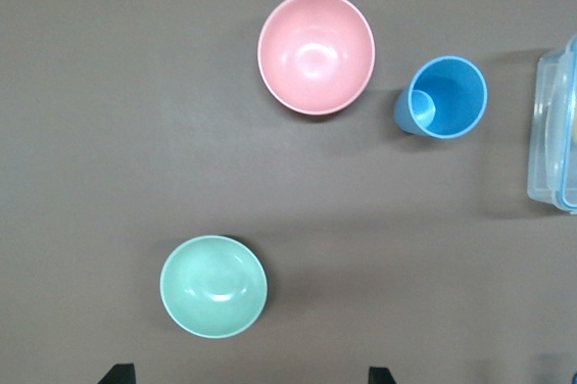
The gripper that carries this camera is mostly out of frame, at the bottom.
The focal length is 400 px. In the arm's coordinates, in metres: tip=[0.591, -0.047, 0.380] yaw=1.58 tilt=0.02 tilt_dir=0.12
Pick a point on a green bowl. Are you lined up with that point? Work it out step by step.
Green bowl: at (214, 285)
Where the gripper would land: (270, 237)
Error right in the image ≈ -0.077 m
Error up in the image ≈ -0.065 m
Image right, in the arm's axes = (cos(yaw), sin(yaw)) = (cos(1.58), sin(1.58)) = (-0.009, 1.000)
Image up, in the arm's axes = (-sin(yaw), cos(yaw)) = (-1.000, -0.009)
Move = error right × image right + error up × image up = -0.077 × (-0.009, 1.000) + (-0.065) × (-1.000, -0.009) = (0.066, -0.076) m
New position = tip + move = (0.591, -0.047) + (0.066, -0.076) = (0.657, -0.123) m
Length of the move = √(0.066² + (-0.076)²) = 0.101 m
Lined up (within 0.02 m)? 0.101 ≥ 0.02, so no
